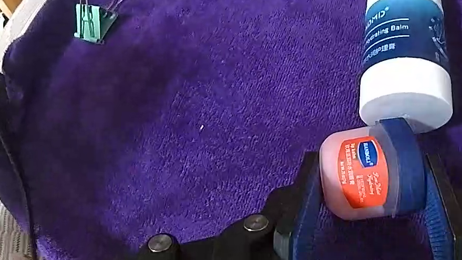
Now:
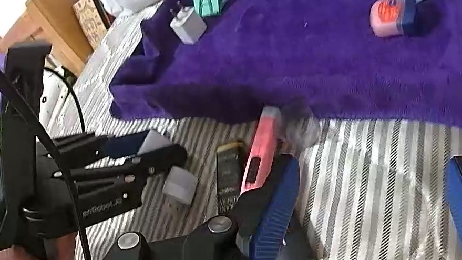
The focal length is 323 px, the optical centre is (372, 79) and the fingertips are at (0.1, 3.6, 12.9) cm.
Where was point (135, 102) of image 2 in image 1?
[0, 175]
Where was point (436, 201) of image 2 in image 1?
out of view
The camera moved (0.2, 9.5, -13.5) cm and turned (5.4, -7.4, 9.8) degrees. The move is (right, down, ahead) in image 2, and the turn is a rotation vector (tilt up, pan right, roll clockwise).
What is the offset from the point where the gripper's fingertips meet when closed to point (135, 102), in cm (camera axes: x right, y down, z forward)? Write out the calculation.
Match in image 1: (0, 175)
Lens distortion: too large to triangulate
Estimated depth ≈ 24.2 cm
Right of the camera ≈ -22.2 cm
Down from the camera ≈ 2.2 cm
From the fingertips = (right, down, depth) - fingertips = (-22.2, 2.2, 24.2) - (0.1, 3.6, 12.9) = (-22.3, -1.4, 11.3) cm
Would the fingertips close on that exact spot? no
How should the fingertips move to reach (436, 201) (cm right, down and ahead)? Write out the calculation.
Match in image 1: out of view, so can't triangulate
Estimated depth ≈ 16.6 cm
Right of the camera ≈ 3.5 cm
Down from the camera ≈ 6.7 cm
From the fingertips = (right, down, depth) - fingertips = (3.5, 6.7, 16.6) - (0.1, 3.6, 12.9) = (3.4, 3.1, 3.7) cm
Would the fingertips close on that exact spot? no
